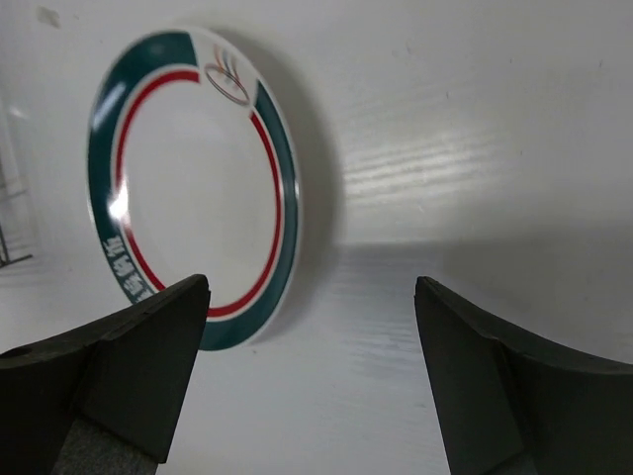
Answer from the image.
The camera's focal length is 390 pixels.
What's the depth to the ringed plate at (194, 188)? Answer in centimetres.
Approx. 22.4 cm.
camera to pixel (259, 312) distance pls
Answer in centimetres.
Approx. 20.0 cm.
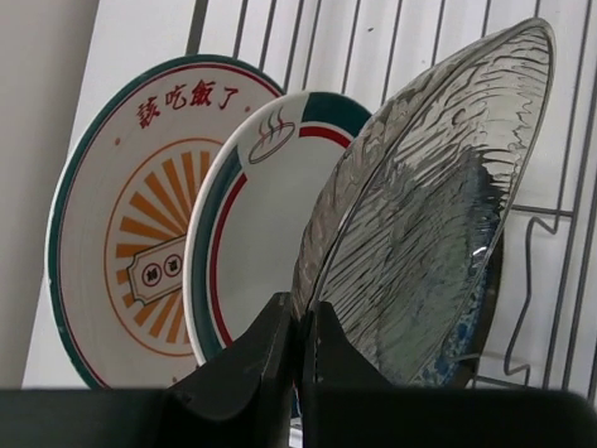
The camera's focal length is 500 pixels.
What's the depth to the red-and-teal rimmed plate at (254, 229)? Answer in centimetres.
Approx. 24.4 cm.
camera to pixel (489, 70) distance pls
Answer in centimetres.
Approx. 15.6 cm.
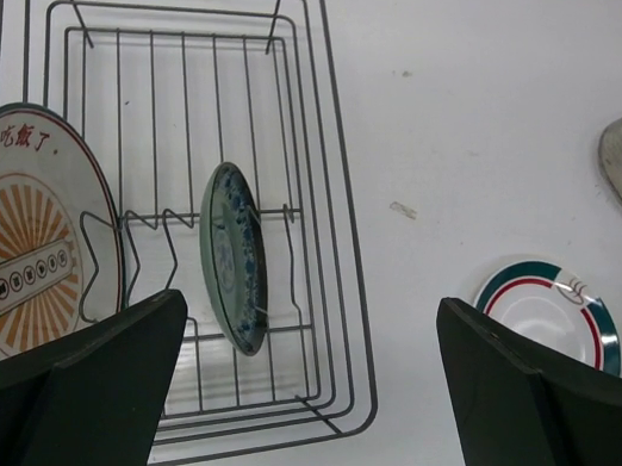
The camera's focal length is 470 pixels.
What's the depth to the orange plate at (30, 240)? Answer in centimetres.
Approx. 30.9 cm.
camera to the teal plate at (236, 260) distance pls
Answer in centimetres.
Approx. 40.0 cm.
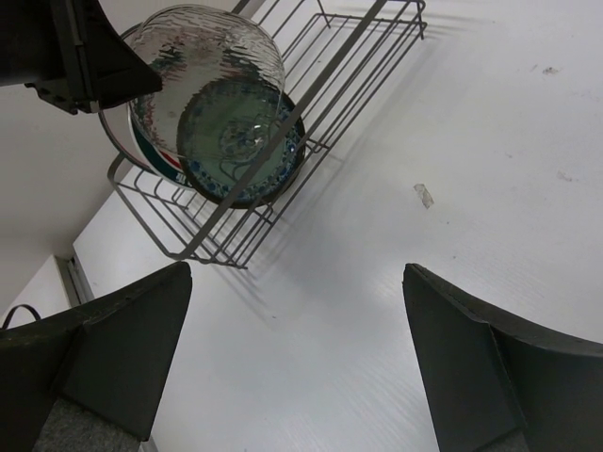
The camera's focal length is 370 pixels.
What's the depth to the teal-green plate at (219, 121)? Answer in centimetres.
Approx. 40.7 cm.
camera to the table at (378, 141) distance pls
Answer in centimetres.
Approx. 42.2 cm.
